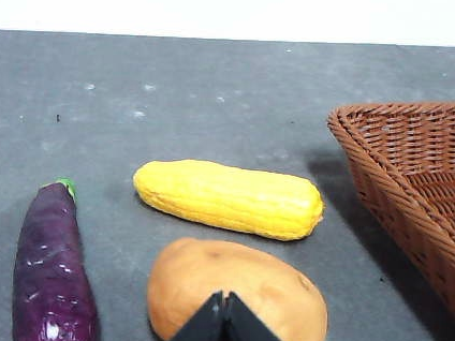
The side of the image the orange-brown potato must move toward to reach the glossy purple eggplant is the left.
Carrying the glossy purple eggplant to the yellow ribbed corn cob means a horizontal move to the right in the frame.
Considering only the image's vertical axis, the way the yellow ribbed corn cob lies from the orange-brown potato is up.
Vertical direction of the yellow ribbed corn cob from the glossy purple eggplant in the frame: up
